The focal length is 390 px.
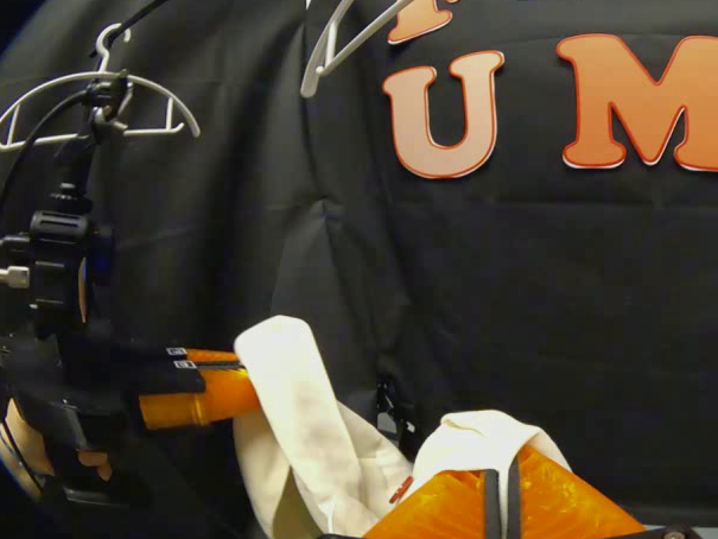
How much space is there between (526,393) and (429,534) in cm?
89.5

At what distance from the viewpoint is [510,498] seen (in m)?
0.090

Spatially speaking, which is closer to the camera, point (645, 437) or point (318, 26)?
point (645, 437)

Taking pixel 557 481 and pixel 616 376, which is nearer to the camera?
pixel 557 481

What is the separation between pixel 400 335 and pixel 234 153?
0.748 m

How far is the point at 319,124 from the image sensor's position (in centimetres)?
103.4

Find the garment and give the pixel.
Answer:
[302,435]

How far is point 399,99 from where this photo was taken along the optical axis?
0.881 meters

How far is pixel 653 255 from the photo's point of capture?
55.8 centimetres

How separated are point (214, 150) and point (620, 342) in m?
1.123

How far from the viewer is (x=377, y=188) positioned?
3.337ft

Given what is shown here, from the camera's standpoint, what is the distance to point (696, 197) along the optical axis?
1.552 ft

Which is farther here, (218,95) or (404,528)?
(218,95)

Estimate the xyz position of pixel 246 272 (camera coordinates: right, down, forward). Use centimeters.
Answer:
(-30.8, 0.9, 99.3)

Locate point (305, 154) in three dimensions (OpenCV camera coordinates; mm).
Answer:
(-171, -360, 1041)

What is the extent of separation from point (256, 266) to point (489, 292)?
606 millimetres

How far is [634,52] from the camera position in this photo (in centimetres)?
48.0

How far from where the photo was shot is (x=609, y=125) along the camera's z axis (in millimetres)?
557
